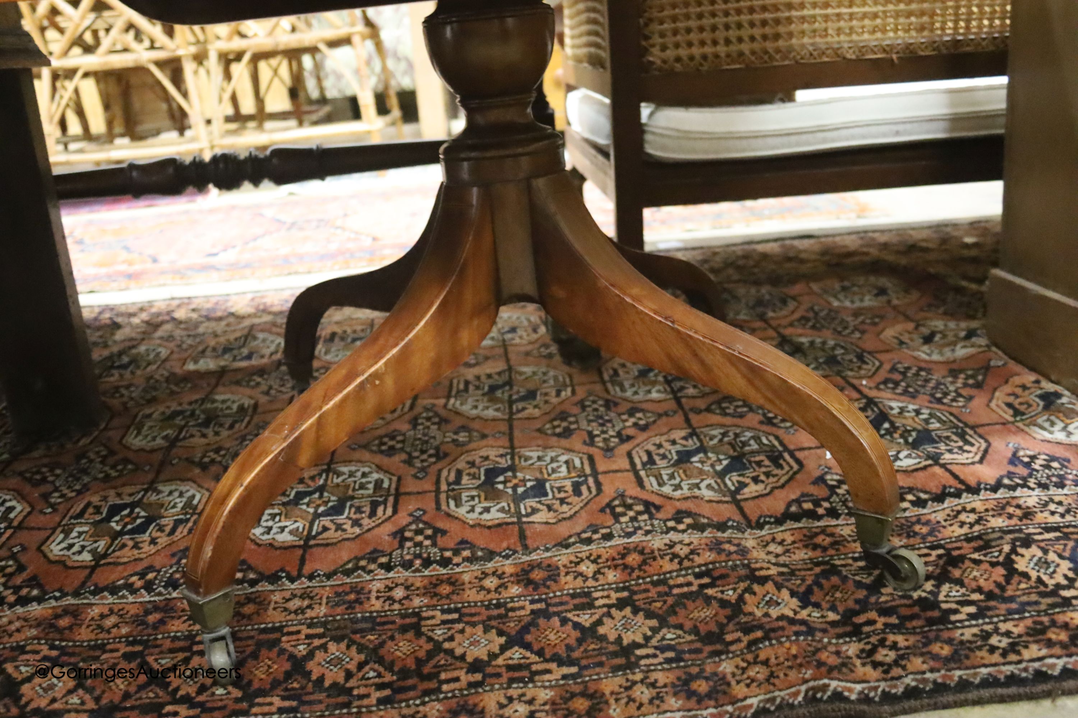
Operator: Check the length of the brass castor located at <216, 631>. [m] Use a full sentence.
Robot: The longest measurement of the brass castor located at <216, 631> is around 0.08 meters.
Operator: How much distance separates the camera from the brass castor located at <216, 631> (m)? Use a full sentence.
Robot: The brass castor located at <216, 631> has a depth from the camera of 1.11 meters.
